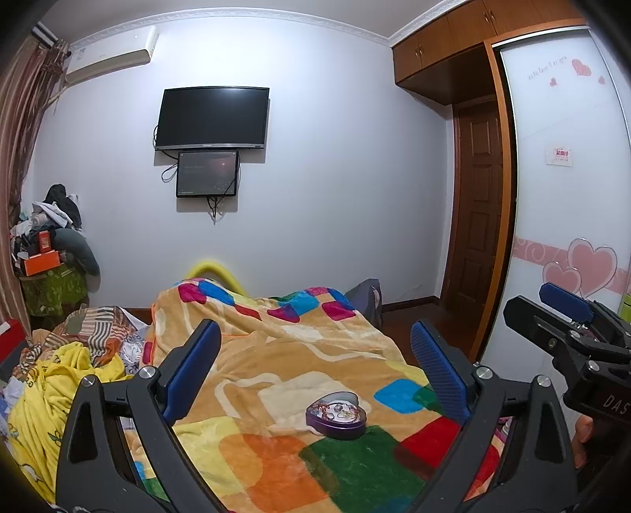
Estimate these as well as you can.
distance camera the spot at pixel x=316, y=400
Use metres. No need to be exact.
0.37 m

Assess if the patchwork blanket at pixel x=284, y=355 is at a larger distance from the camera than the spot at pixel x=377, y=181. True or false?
false

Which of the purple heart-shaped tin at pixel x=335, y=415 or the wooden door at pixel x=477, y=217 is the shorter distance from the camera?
the purple heart-shaped tin

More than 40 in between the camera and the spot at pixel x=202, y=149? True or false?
true

